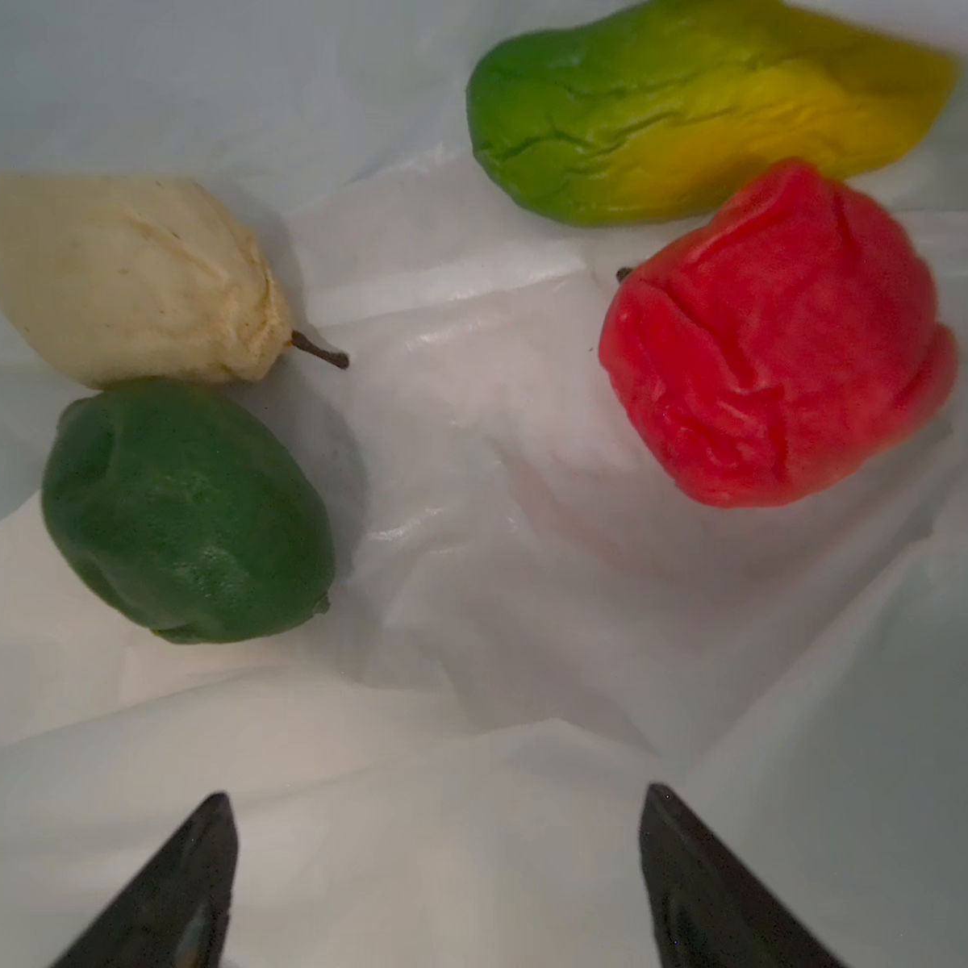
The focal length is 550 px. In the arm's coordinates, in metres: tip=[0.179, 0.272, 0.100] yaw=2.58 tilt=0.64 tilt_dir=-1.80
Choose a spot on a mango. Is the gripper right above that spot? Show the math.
Mango: pixel (690, 110)
Spot straight below the gripper: (484, 708)
Gap right in the image ≈ 0.061 m
Gap up in the image ≈ 0.149 m
Image right, in the arm's axes = (cos(yaw), sin(yaw)) = (cos(2.58), sin(2.58)) = (-0.846, 0.533)
Image up, in the arm's axes = (-sin(yaw), cos(yaw)) = (-0.533, -0.846)
Move = gap right * image right + gap up * image up = 0.061 * (-0.846, 0.533) + 0.149 * (-0.533, -0.846) = (-0.131, -0.094) m
Target = tip + move = (0.179, 0.272) + (-0.131, -0.094) = (0.048, 0.178) m
Distance to move = sqrt((-0.131)^2 + (-0.094)^2) = 0.161 m
Lined up (within 0.02 m)? 0.161 >= 0.02, so no
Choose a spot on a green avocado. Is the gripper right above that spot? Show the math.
Green avocado: pixel (188, 511)
Spot straight below the gripper: (484, 708)
Gap right in the image ≈ -0.072 m
Gap up in the image ≈ 0.055 m
Image right, in the arm's axes = (cos(yaw), sin(yaw)) = (cos(2.58), sin(2.58)) = (-0.846, 0.533)
Image up, in the arm's axes = (-sin(yaw), cos(yaw)) = (-0.533, -0.846)
Move = gap right * image right + gap up * image up = -0.072 * (-0.846, 0.533) + 0.055 * (-0.533, -0.846) = (0.032, -0.085) m
Target = tip + move = (0.179, 0.272) + (0.032, -0.085) = (0.211, 0.187) m
Distance to move = sqrt(0.032^2 + (-0.085)^2) = 0.091 m
Lined up (within 0.02 m)? 0.091 >= 0.02, so no
